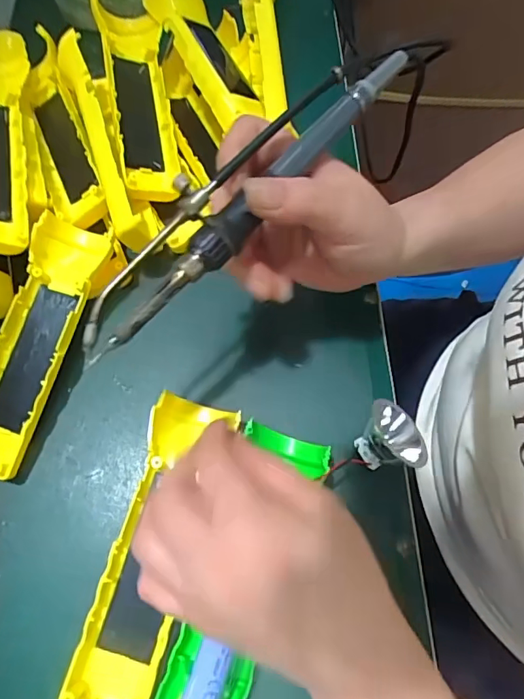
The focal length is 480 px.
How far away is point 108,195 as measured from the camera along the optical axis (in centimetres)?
30.8

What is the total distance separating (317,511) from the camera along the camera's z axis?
0.687 ft

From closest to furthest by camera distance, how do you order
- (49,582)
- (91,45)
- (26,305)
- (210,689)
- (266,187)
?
1. (266,187)
2. (210,689)
3. (49,582)
4. (26,305)
5. (91,45)

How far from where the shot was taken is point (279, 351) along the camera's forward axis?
0.328 m

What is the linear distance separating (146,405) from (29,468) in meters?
0.078

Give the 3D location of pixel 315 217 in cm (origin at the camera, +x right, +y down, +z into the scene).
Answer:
(2.5, -6.0, 21.9)

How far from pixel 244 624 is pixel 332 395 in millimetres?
159

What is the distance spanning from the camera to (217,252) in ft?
0.710

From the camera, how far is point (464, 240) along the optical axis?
0.307m

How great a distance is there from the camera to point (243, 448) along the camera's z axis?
23.3 cm

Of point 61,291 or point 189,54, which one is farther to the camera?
point 189,54

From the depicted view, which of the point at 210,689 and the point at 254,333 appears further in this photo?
the point at 254,333

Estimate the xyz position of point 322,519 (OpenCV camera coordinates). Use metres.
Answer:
(0.025, 0.071, 0.206)

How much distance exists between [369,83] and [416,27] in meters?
0.781

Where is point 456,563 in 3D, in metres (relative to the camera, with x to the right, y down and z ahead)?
(0.141, 0.155, 0.357)

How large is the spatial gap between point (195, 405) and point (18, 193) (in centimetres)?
18.5

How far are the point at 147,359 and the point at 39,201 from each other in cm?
13.2

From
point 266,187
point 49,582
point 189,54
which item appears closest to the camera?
point 266,187

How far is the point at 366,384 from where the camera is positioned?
0.319 meters

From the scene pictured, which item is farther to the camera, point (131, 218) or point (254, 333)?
point (254, 333)

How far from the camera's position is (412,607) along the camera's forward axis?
27.8 centimetres

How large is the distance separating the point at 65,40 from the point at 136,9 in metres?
0.129

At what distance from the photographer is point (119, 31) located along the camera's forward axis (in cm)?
39.1
